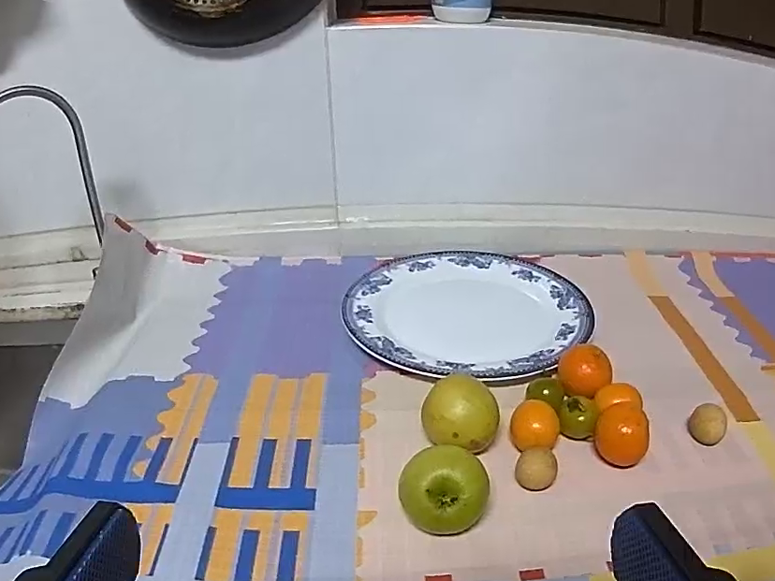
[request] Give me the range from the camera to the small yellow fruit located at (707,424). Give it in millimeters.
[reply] 347 millimeters
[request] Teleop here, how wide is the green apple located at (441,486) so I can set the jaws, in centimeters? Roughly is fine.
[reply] 5 centimeters
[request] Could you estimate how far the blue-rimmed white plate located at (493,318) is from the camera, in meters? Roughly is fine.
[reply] 0.50 meters
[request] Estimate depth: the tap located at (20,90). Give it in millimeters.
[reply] 384 millimeters
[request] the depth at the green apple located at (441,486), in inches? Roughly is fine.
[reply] 12 inches
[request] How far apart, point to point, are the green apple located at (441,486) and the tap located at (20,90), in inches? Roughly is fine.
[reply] 18 inches
